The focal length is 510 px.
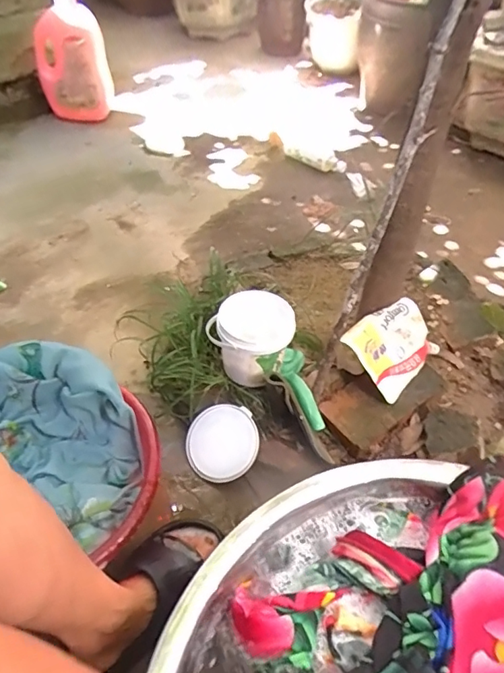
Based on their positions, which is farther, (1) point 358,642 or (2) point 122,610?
(2) point 122,610

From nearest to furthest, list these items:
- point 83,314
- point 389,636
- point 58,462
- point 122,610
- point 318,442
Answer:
1. point 389,636
2. point 122,610
3. point 58,462
4. point 318,442
5. point 83,314

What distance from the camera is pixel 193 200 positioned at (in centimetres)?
140.1

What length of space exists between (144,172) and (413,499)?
127.0 cm

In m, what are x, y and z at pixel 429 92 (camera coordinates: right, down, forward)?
(0.232, -0.318, 0.666)

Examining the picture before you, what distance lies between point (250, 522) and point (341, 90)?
208.2cm

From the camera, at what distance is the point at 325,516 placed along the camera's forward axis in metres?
0.65

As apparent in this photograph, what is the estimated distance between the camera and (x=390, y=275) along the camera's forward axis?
0.91m

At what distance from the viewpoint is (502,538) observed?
59.9 cm

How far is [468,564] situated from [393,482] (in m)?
0.14

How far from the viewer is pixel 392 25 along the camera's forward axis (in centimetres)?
167.7

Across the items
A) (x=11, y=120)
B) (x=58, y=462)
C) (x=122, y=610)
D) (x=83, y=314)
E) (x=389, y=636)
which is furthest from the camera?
(x=11, y=120)

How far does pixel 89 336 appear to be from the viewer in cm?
107.1

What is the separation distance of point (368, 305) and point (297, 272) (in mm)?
271

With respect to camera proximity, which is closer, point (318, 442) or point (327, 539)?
point (327, 539)

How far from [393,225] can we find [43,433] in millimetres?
646

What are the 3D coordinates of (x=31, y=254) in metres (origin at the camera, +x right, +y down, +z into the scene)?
(-0.552, -0.205, 1.276)

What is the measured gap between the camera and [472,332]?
1.00 meters

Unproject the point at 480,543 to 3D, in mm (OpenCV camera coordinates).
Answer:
(260, 237, 583)

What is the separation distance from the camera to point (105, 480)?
74.9 centimetres

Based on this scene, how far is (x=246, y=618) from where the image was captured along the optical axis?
22.49 inches

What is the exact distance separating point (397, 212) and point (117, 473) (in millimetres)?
602

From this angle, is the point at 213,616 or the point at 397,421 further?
the point at 397,421
